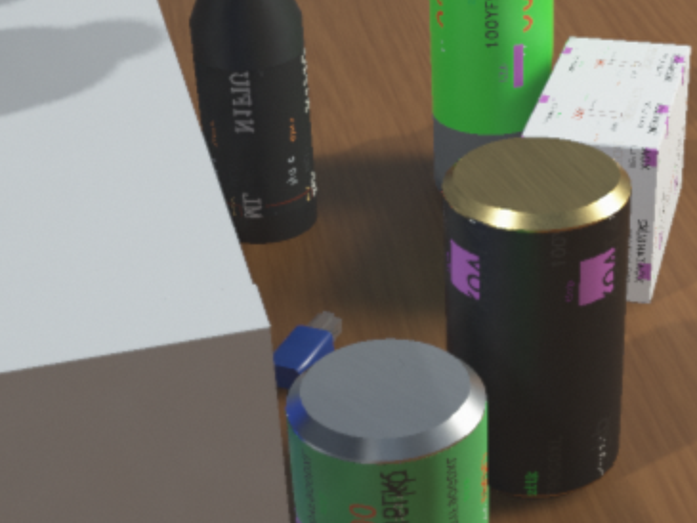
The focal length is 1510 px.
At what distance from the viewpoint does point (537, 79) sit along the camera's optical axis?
72.8cm

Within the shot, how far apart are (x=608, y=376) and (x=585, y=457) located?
1.29 inches

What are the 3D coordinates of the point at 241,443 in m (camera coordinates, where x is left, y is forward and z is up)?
(0.022, 0.308, -0.037)

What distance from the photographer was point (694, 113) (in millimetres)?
835

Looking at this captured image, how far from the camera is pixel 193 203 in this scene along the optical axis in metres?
0.342

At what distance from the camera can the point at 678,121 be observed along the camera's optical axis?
70.7 centimetres

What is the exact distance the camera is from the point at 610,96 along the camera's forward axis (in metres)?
0.676

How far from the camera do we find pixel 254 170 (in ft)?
2.345

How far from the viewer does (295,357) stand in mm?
625

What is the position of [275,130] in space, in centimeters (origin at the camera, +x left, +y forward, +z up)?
(3.4, 70.7, 6.1)

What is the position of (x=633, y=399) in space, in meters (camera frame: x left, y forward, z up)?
(-0.116, 0.608, -0.057)

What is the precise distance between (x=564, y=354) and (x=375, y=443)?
160 millimetres

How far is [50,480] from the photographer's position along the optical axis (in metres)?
0.301

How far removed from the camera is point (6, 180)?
35.6cm
